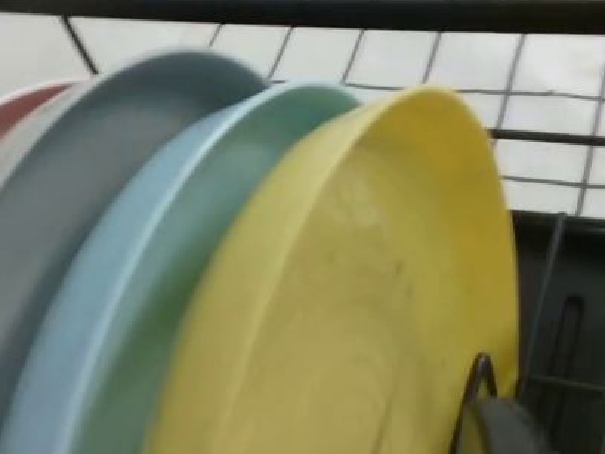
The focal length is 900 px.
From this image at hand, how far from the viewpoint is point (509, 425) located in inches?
4.12

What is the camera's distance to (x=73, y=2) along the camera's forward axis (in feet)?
1.032

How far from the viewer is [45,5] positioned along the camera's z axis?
0.315 m

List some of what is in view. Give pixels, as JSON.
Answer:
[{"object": "light blue plate", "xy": [116, 345]}, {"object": "yellow plate", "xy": [336, 361]}]

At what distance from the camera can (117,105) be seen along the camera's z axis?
0.167m
